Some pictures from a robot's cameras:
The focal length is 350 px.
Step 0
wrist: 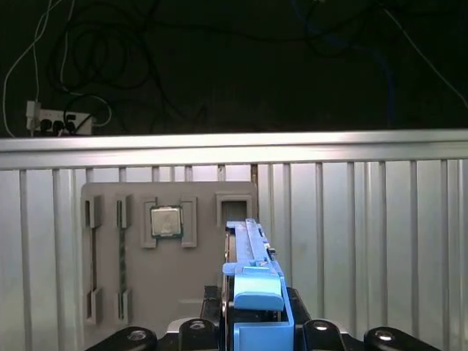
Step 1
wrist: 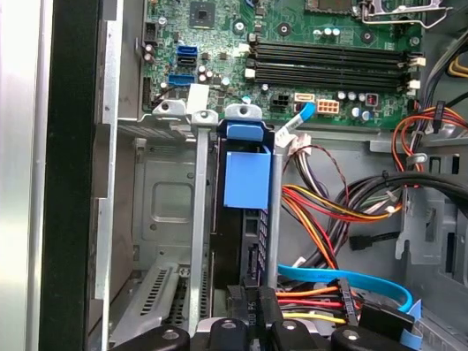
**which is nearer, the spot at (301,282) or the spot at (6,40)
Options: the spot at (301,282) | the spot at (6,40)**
the spot at (301,282)

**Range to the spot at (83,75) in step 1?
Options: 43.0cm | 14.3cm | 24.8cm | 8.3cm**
14.3cm

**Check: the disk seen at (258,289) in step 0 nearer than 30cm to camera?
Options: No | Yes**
Yes

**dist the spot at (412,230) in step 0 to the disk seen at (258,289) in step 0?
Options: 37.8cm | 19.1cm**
37.8cm

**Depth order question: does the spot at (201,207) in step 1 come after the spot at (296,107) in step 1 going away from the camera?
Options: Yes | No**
No

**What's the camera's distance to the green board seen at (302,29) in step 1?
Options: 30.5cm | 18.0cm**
30.5cm

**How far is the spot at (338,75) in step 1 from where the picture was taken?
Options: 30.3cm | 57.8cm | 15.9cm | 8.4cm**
30.3cm

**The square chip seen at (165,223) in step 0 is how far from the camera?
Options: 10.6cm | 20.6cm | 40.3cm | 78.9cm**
40.3cm

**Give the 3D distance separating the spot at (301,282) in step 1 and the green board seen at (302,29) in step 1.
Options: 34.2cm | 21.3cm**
21.3cm

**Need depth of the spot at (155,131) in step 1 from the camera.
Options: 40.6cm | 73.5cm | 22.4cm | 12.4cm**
22.4cm

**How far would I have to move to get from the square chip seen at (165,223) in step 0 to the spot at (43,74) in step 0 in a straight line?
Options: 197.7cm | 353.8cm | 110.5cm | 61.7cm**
110.5cm

